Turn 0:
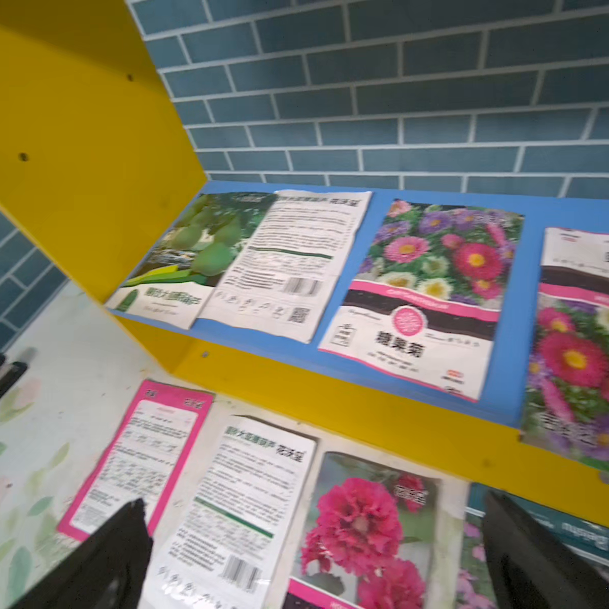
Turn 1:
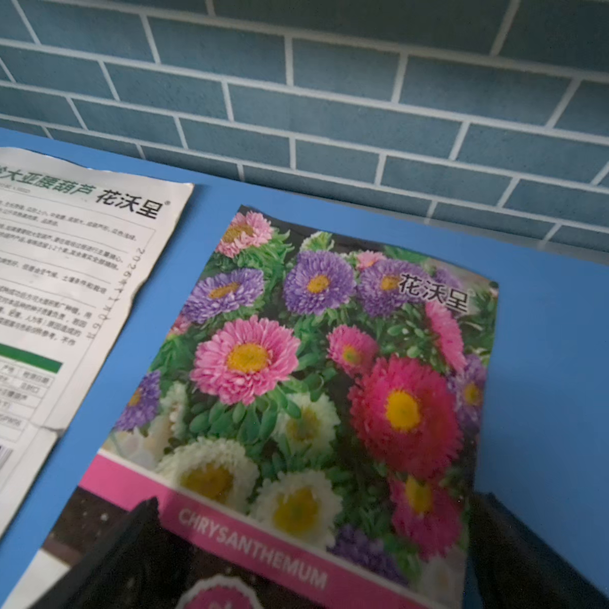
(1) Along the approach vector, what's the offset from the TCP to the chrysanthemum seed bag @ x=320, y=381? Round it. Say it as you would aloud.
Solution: Three centimetres
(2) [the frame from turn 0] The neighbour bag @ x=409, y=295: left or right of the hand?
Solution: Right
